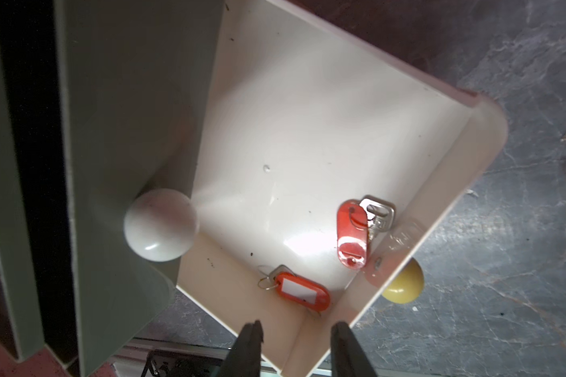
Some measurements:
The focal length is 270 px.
Does this frame include the yellow knob? Answer yes or no. Answer: yes
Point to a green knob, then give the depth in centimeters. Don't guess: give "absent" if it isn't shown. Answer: absent
